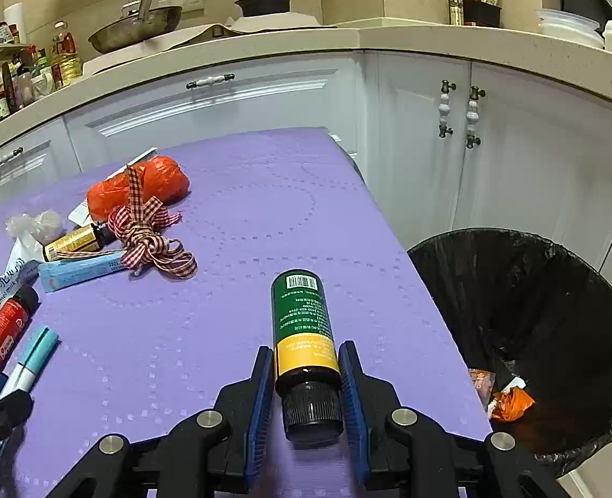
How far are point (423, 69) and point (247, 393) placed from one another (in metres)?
0.718

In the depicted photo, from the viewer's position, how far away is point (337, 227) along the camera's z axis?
0.233 m

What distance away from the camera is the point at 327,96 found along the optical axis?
0.841 m

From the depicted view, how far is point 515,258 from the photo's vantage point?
1.113 feet

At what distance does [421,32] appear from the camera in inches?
20.69

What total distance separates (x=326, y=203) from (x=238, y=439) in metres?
0.212

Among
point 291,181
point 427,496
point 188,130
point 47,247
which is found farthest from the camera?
point 188,130

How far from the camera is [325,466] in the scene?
0.101 metres

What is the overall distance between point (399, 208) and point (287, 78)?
468mm

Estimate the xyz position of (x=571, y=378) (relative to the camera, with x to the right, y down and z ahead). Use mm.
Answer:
(305, 139, 261)

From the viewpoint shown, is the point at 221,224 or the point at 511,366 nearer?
the point at 221,224

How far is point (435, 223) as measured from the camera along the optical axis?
0.744 m

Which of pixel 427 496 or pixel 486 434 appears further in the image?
pixel 486 434

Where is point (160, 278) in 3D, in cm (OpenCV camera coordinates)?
(-9.6, 1.8, 20.2)

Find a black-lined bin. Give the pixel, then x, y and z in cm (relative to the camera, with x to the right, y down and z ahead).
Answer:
[542, 301], at (29.5, 5.9, 32.9)

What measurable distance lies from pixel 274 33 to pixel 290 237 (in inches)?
27.83

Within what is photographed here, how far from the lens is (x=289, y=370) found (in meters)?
0.104

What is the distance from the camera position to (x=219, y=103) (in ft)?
2.489
